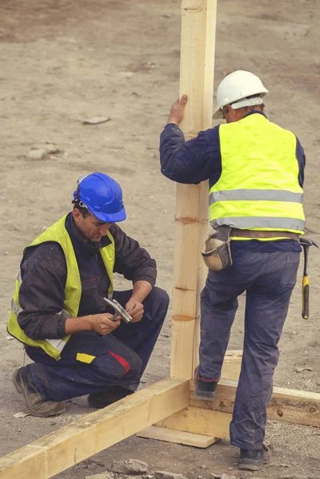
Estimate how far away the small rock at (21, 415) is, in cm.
1036.7
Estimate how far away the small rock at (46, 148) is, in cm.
2184.4
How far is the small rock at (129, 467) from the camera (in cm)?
878.1
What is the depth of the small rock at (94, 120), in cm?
2356.2
